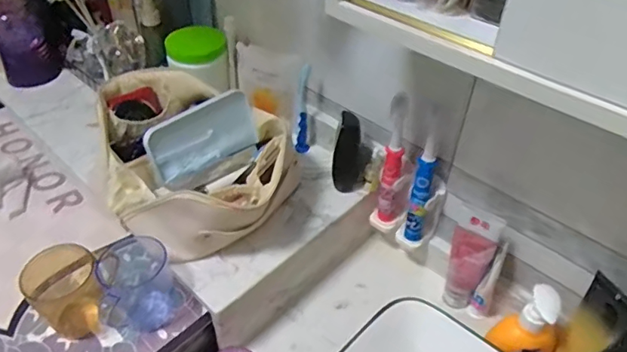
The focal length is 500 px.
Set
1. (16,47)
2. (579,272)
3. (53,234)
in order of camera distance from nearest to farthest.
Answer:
(579,272)
(53,234)
(16,47)

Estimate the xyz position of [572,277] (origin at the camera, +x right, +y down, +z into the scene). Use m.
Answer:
(0.288, 0.113, 0.563)

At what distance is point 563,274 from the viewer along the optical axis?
0.567 metres

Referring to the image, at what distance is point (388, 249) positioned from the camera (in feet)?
2.315

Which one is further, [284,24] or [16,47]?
[16,47]

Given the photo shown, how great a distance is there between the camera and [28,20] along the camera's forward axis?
0.726 m

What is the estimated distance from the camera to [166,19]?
2.400ft

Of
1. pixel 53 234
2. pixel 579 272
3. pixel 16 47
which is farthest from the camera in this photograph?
pixel 16 47

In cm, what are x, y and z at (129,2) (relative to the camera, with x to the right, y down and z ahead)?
(-28.4, -26.8, 75.4)

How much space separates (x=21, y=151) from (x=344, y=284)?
513 millimetres

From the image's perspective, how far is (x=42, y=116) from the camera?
2.366ft

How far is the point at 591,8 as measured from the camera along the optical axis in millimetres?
301

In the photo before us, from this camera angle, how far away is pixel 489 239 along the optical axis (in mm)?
564

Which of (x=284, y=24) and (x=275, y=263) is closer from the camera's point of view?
(x=275, y=263)

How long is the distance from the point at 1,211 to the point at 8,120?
186 millimetres

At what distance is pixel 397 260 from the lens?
27.51 inches

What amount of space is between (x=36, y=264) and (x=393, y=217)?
0.428 meters

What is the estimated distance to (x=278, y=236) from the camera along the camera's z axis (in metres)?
0.612

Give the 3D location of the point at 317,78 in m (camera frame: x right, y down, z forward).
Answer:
(0.005, -0.130, 0.658)

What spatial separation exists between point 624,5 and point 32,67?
804 mm

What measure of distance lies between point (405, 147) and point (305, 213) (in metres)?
0.151

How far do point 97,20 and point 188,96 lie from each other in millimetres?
263
